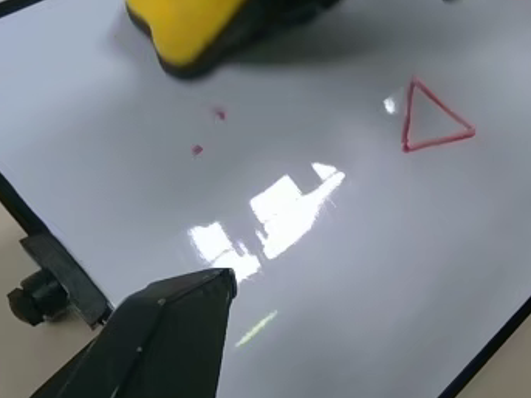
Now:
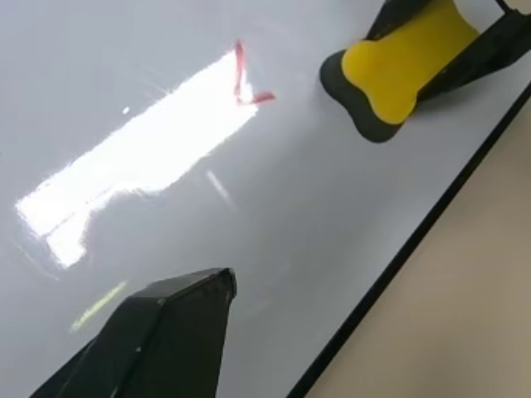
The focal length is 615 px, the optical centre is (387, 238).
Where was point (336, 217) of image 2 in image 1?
[481, 255]
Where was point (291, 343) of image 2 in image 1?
[433, 364]
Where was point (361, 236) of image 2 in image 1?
[502, 274]
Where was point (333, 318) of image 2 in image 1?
[472, 346]
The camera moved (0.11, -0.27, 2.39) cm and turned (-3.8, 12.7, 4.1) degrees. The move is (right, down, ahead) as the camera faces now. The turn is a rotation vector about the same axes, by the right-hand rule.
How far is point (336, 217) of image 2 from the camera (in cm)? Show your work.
Same point in image 1: (481, 255)
Lens distortion: small
Without the rotation = (481, 255) rotated by (3.8, -12.7, -4.1) degrees = (343, 212)
Shift in x = 343 - 336 = 7 px, too small to triangulate
Estimated depth ≈ 21.7 cm
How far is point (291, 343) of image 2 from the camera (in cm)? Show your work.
Same point in image 1: (433, 364)
Lens distortion: small
Without the rotation = (433, 364) rotated by (3.8, -12.7, -4.1) degrees = (304, 324)
Shift in y = 324 - 343 = -19 px
Pixels from centre = 324 - 238 = 86 px
Depth = (focal length · move down - pixels from centre · move ahead) / shift = (615 · (-0.27) - 86 · 2.39) / (-19) = (-166.05 - 205.54) / (-19) = -371.59 / (-19) = 19.6 cm
